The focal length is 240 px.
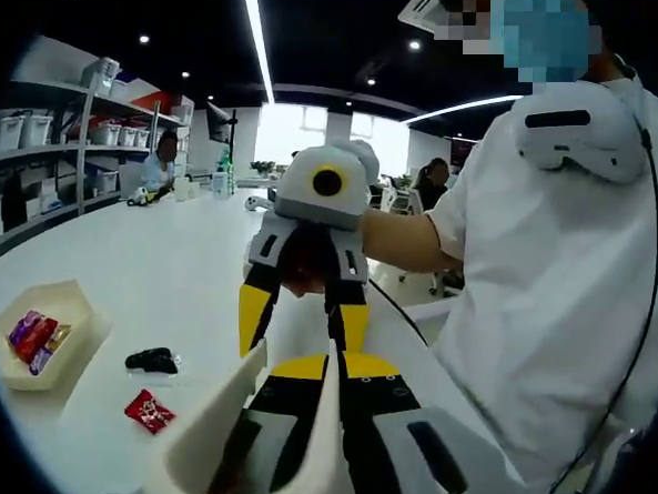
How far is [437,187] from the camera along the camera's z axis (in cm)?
176.7

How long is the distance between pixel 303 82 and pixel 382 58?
73.06 inches

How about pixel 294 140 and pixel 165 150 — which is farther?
pixel 294 140

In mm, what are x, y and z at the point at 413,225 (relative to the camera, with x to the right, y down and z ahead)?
(128, -32, 341)

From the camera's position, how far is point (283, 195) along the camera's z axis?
18.6 centimetres

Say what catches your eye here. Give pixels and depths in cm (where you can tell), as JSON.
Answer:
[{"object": "container", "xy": [68, 300]}, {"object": "red wrapped sweet", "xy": [149, 411]}, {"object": "white counter", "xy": [173, 261], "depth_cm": 35.5}]

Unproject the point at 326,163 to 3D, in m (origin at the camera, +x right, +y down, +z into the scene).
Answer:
(-0.002, -0.066, 0.179)

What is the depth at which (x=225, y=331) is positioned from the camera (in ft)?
0.72

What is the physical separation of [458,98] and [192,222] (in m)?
5.12

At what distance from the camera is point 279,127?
4956mm

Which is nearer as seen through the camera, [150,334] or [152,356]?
[152,356]

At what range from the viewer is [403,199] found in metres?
3.76

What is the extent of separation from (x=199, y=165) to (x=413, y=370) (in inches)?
215.72

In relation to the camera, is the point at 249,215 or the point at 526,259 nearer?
the point at 526,259

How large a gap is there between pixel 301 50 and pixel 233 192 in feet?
10.54

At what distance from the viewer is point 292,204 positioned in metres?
0.19

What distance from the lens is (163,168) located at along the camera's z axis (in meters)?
1.62

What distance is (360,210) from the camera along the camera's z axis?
0.19m
